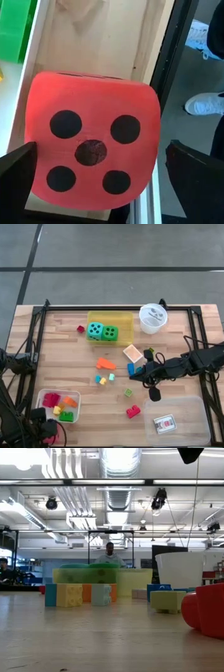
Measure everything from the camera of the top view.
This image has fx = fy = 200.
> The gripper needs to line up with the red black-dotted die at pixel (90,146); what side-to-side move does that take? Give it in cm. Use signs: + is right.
-0.6
